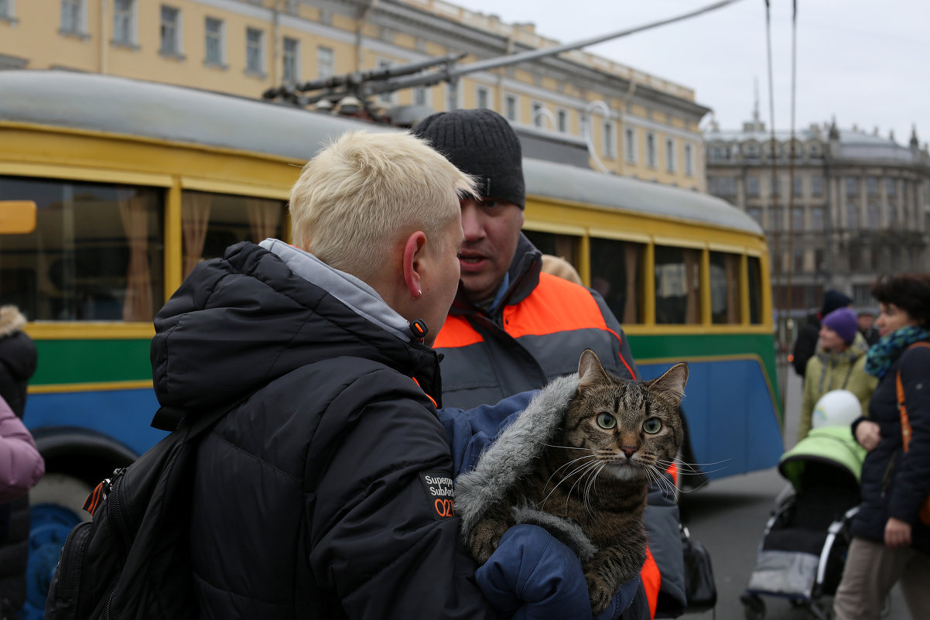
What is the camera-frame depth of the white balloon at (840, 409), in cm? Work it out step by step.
Edge pixels: (812, 413), (862, 412)
Physical span across the view ≈ 36.4 cm
Span in pixels = √((862 - 812)² + (413 - 412)²) = 50 px
Focal length ≈ 890 px
Depth = focal length × physical span / span in pixels = 890 × 36.4 / 50 = 647.9 cm
